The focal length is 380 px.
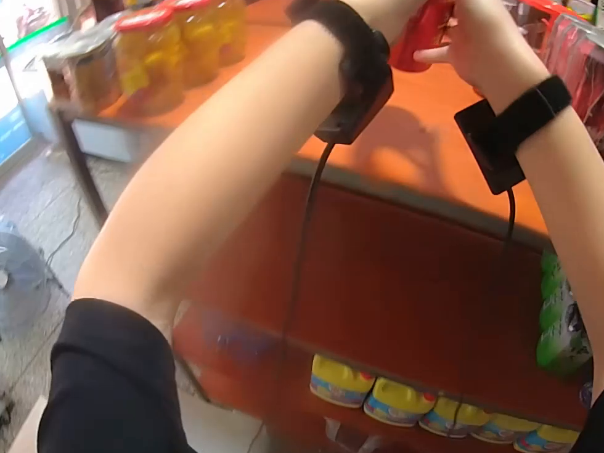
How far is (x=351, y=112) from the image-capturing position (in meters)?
0.236

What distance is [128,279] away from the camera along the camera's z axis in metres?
0.169

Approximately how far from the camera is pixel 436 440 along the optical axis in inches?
40.01

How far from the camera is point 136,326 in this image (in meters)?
0.165

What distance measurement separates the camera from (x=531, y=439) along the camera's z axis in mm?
718

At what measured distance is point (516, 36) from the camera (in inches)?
7.18

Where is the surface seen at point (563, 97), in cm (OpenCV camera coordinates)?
(16.1, -7.9, 18.2)

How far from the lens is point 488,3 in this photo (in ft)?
0.606

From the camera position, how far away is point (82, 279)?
0.176 m

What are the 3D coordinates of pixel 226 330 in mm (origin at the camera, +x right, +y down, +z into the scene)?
(-209, 289, 1014)

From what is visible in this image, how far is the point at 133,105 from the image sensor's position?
429 mm
